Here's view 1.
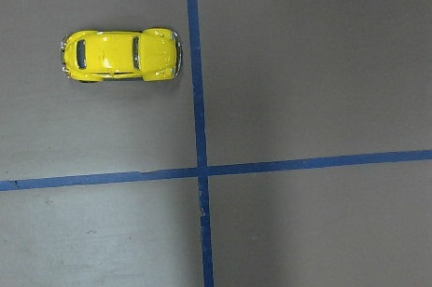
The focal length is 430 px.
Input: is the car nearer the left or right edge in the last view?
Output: Left.
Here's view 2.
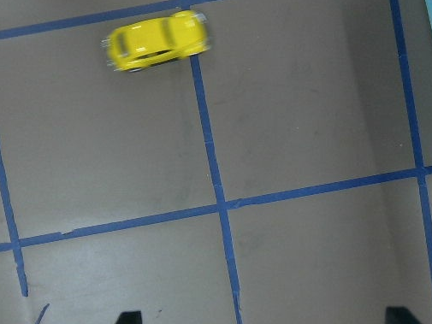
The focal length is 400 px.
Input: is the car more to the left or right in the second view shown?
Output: Left.
